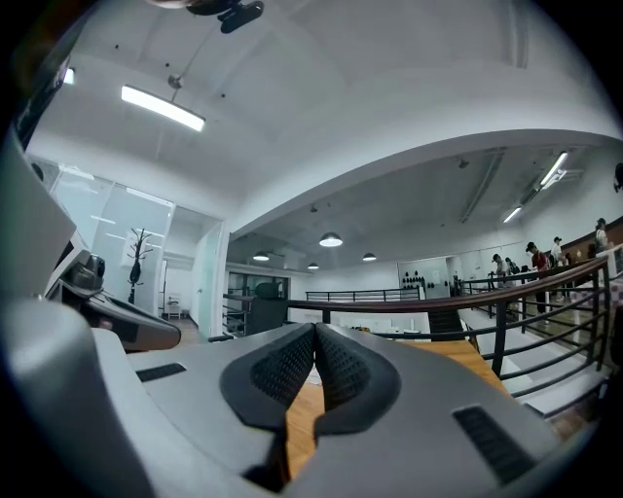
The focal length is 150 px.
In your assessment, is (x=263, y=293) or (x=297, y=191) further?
(x=297, y=191)

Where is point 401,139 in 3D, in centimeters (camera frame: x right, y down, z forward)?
(82.4, -107.3, 110.7)

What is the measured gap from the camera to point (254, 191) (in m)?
2.594

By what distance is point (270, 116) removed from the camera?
1.982 m

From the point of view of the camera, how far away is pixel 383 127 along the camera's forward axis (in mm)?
1239

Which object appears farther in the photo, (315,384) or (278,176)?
(278,176)

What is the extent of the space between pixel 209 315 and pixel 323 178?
9.923 ft

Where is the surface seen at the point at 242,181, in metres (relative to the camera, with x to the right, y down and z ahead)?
(-1.706, -1.648, 3.105)

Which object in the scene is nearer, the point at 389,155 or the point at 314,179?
the point at 389,155

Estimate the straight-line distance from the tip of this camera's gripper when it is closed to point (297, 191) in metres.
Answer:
1.904

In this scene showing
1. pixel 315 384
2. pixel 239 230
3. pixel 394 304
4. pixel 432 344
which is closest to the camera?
pixel 315 384

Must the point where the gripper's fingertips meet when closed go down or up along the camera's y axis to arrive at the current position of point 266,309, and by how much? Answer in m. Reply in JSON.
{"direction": "down", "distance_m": 0.514}

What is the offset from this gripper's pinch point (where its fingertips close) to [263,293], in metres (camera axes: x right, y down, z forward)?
(-0.521, 0.372, 1.325)

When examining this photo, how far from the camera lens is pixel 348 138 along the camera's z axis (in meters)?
1.485

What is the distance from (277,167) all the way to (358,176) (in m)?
1.479

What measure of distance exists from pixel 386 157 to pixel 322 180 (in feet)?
2.358

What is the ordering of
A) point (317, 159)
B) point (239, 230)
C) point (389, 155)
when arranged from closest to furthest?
point (389, 155) → point (317, 159) → point (239, 230)

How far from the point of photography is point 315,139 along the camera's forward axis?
1850mm

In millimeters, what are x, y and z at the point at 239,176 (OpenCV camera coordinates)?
(-1783, -1771, 3076)

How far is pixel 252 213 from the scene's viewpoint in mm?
2421

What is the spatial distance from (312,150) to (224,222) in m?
2.180

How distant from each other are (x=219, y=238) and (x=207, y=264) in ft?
2.399

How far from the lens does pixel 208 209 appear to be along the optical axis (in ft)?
8.199

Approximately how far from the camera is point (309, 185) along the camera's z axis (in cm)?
170.6

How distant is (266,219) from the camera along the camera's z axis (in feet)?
7.664

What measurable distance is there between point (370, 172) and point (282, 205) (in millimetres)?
1195

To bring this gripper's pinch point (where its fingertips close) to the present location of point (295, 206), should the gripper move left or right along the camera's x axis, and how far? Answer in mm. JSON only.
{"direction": "left", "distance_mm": 272}
